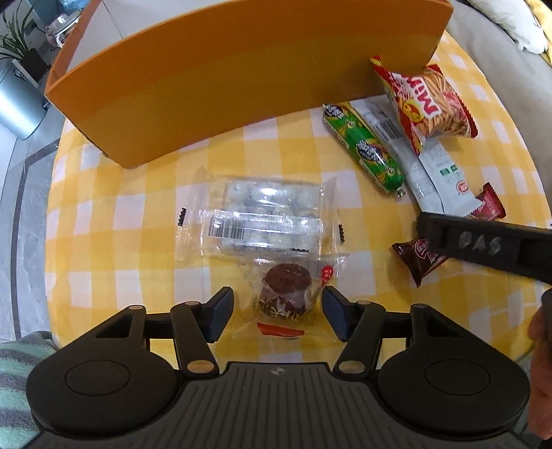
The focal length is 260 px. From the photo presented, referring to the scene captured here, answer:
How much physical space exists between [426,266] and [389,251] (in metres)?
0.03

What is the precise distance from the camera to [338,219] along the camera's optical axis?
0.18m

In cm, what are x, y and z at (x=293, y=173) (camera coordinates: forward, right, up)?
(19.1, 1.2, 4.3)

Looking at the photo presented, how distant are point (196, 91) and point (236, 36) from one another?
0.05m

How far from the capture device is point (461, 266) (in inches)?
6.70

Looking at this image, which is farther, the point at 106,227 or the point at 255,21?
the point at 106,227

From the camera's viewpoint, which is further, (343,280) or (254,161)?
(254,161)

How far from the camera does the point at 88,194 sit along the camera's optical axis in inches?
7.48

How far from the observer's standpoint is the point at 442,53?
0.765ft

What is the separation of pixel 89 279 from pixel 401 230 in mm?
255

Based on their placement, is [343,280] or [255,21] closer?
[255,21]

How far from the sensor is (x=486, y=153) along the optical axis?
192 millimetres

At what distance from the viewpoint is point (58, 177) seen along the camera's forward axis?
198mm

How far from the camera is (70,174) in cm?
19.6

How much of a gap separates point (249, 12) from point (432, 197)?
0.588 ft

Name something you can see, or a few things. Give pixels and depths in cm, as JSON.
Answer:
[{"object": "tall orange cardboard box", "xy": [225, 79], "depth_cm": 14.5}, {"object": "chocolate cupcake", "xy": [287, 291], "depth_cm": 14.6}]

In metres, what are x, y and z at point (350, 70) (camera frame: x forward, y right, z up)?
(0.168, 0.057, 0.125)

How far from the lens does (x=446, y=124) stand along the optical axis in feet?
0.49
